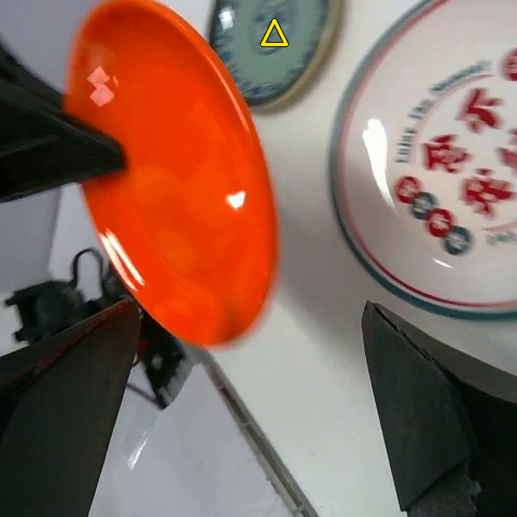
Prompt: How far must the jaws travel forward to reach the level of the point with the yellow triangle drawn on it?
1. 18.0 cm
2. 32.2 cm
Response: 2

